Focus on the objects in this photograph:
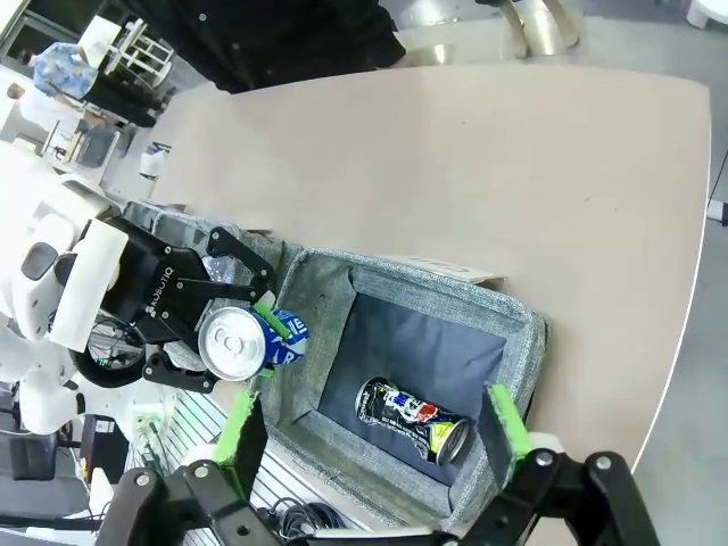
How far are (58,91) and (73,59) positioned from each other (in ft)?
1.191

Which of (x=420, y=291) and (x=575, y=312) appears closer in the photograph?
(x=575, y=312)

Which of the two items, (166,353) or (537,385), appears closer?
(166,353)

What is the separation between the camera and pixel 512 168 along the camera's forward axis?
433mm

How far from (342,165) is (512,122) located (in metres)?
0.258

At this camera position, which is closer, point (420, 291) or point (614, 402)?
point (614, 402)

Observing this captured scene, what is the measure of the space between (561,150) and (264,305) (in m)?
0.348

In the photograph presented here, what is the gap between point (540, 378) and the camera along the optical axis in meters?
0.361

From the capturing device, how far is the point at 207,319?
0.282 m

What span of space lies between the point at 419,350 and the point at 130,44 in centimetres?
484.8

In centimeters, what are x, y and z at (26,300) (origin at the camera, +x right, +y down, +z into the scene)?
(-22.6, 1.3, 20.8)

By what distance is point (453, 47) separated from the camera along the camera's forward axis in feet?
5.435

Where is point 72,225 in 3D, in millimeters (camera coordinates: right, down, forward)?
(-213, -41, 244)

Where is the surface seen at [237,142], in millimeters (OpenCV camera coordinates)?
(-270, -295, 811)

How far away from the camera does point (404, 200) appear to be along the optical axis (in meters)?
0.512

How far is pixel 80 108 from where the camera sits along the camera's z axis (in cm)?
328.6

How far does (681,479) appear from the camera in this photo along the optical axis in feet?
2.627

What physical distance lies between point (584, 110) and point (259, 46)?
0.673 meters

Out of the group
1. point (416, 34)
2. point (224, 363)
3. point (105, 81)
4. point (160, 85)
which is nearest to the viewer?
point (224, 363)

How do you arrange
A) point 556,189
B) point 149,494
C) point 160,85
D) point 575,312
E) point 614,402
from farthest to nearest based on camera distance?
point 160,85, point 556,189, point 575,312, point 614,402, point 149,494

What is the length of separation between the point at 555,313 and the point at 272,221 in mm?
465

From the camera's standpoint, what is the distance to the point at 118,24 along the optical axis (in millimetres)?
3459

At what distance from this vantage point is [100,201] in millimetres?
274
